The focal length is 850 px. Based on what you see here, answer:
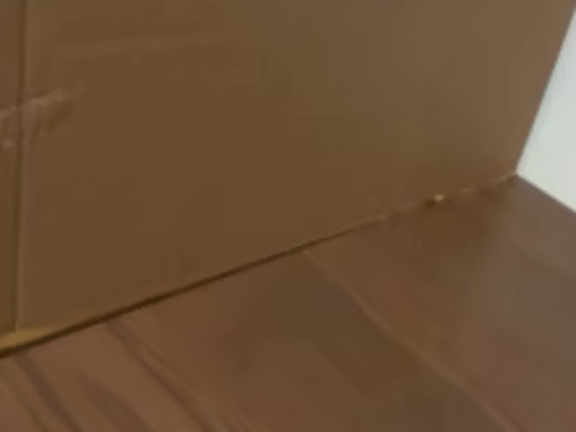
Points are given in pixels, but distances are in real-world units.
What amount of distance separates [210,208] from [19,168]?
0.168 metres

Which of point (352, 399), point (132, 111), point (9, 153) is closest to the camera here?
point (9, 153)

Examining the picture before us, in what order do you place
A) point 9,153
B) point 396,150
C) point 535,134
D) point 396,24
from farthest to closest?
point 535,134
point 396,150
point 396,24
point 9,153

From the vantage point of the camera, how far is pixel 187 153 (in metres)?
0.626

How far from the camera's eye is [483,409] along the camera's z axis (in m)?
0.646

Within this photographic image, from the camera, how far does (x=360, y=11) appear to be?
661 millimetres

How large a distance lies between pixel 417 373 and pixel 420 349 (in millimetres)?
30

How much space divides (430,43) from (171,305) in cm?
31.5

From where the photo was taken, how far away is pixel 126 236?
2.083ft

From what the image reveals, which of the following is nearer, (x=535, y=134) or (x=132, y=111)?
(x=132, y=111)

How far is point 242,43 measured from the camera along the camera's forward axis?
601 millimetres

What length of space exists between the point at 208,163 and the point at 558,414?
1.103 ft

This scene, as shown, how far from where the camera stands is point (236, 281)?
72.7 cm

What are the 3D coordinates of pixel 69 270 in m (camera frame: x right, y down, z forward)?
(-0.149, 0.038, 0.617)

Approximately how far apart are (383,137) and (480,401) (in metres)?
0.255

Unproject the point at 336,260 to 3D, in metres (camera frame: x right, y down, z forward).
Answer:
(0.047, 0.040, 0.779)

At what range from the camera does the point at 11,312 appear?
0.602 meters

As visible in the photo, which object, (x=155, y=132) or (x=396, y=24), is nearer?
(x=155, y=132)

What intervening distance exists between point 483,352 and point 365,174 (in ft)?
0.643

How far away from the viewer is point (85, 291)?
637 millimetres

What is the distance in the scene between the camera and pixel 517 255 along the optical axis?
84.3cm

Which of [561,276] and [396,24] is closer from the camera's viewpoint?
[396,24]

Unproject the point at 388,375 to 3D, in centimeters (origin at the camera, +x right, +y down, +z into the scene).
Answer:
(8.0, 12.4, 66.0)
